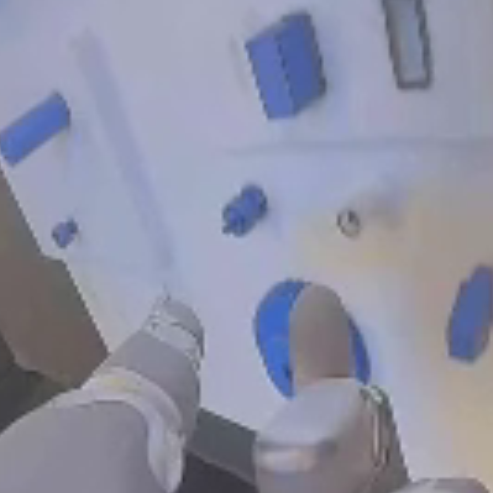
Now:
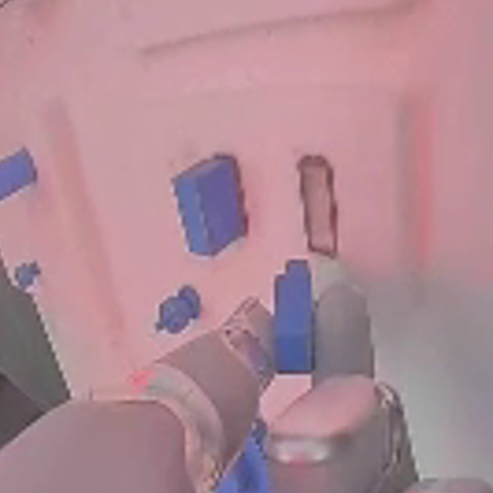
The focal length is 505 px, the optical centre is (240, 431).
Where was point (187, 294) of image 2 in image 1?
[251, 192]
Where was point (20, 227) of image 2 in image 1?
[51, 184]
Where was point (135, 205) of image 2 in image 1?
[187, 113]
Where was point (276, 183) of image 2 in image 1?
[356, 27]
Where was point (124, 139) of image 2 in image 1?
[171, 42]
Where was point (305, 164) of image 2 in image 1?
out of view
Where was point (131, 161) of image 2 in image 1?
[181, 64]
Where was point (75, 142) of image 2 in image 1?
[113, 68]
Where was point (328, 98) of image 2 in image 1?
out of view
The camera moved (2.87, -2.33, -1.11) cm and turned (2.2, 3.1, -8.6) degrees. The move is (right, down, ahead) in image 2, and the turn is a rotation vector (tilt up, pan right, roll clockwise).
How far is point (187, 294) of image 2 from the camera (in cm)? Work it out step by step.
Match in image 1: (251, 192)
Lens distortion: too large to triangulate
Depth: about 21.3 cm
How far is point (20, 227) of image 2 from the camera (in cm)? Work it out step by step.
Match in image 1: (51, 184)
Lens distortion: too large to triangulate
Depth: about 29.7 cm
